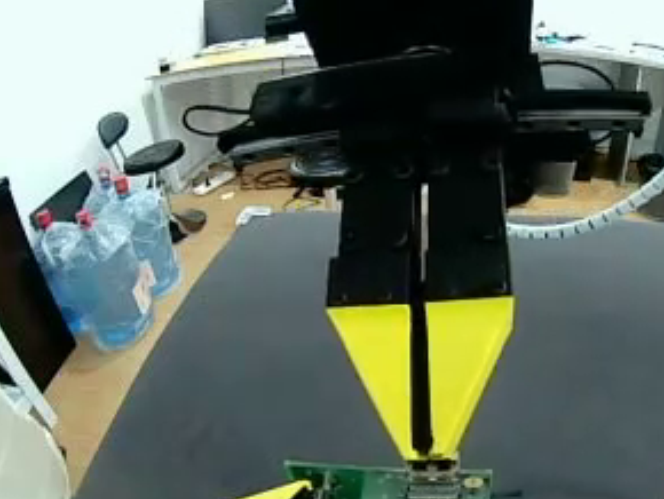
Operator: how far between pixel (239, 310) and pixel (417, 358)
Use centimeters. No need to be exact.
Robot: 38 centimeters.
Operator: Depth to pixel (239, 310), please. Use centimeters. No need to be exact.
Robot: 47 centimeters.
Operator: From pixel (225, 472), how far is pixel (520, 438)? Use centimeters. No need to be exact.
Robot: 21 centimeters.
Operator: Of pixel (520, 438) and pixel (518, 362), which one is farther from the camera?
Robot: Pixel (518, 362).
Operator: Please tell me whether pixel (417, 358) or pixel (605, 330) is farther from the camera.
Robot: Pixel (605, 330).
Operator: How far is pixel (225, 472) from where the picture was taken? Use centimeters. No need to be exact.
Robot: 31 centimeters.
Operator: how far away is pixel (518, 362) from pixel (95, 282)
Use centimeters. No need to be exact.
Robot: 162 centimeters.
